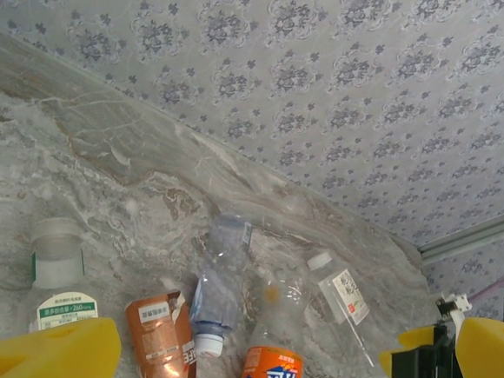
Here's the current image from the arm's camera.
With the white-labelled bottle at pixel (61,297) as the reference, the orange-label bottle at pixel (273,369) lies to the right in the picture.
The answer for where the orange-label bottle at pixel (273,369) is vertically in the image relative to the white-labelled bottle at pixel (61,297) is down.
